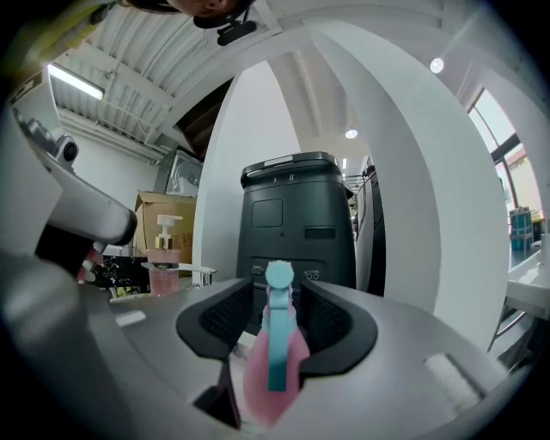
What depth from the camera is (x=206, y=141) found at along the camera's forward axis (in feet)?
5.816

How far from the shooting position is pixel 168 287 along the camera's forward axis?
19.9 cm

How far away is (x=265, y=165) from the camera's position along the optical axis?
0.535 m

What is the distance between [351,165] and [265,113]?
5320 millimetres

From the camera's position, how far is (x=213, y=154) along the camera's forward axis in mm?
680

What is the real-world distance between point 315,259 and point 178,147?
1732 mm

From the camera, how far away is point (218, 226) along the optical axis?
0.698 m

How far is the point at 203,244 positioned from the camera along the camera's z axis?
0.602m

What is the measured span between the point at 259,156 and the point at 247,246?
88.8cm

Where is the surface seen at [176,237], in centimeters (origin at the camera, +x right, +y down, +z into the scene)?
(-59.4, 11.8, 65.9)

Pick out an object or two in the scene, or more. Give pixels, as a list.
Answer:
- teal trigger (274,362)

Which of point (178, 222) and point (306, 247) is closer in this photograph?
point (306, 247)

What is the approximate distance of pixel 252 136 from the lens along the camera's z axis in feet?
3.382

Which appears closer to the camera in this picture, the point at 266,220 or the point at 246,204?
the point at 266,220

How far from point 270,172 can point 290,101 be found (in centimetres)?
509.3

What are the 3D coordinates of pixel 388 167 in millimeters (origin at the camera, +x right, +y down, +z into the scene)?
(270, -123, 245)

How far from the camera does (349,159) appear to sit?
202.03 inches

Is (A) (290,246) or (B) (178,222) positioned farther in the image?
(B) (178,222)
